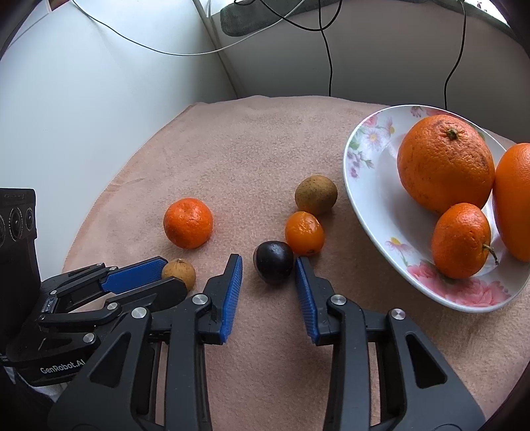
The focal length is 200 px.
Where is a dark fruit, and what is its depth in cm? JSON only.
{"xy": [273, 259], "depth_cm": 11.1}
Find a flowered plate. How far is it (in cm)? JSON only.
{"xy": [396, 223], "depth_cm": 10.5}
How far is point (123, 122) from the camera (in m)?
0.27
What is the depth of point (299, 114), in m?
0.23
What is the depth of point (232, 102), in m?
0.32
